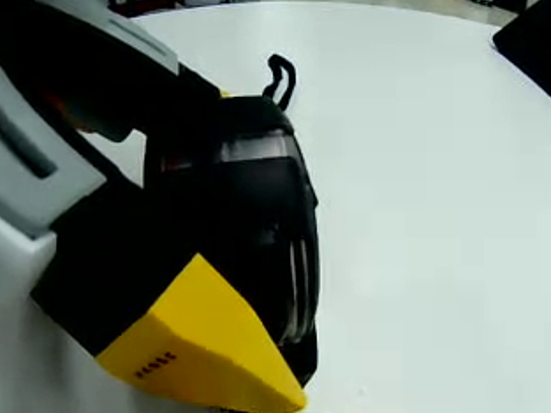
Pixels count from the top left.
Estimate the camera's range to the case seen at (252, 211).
About 8.5cm.
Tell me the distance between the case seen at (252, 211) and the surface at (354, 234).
About 10.5cm.
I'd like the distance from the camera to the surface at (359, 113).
About 25.5cm.
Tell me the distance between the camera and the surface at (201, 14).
About 40.7cm.
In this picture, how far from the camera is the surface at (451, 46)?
About 37.7cm.
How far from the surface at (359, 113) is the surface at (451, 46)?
About 22.9cm.
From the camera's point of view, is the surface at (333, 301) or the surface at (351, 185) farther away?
The surface at (351, 185).
